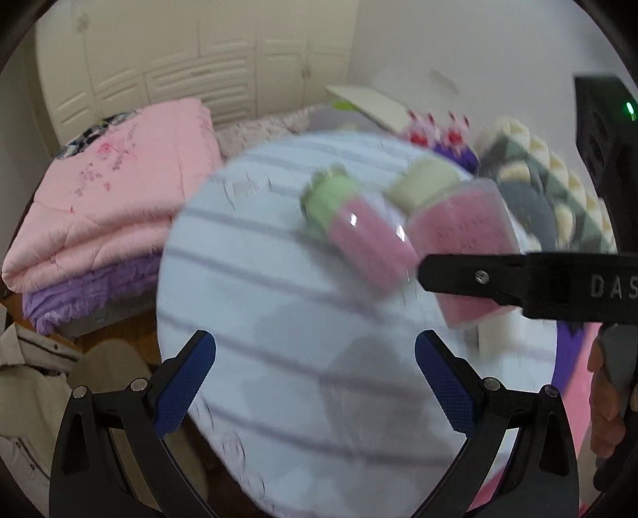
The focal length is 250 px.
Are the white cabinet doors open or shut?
Shut

Work out which of the surface at x=491, y=288 and the surface at x=161, y=122 is closer to the camera.
The surface at x=491, y=288.

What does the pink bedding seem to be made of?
Soft fabric

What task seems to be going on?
Someone seems to be using a gripper to handle the pink containers at a round table.

Tell me if the green cap at x=330, y=199 is beyond 0.4 m from the camera. True or false?
False.

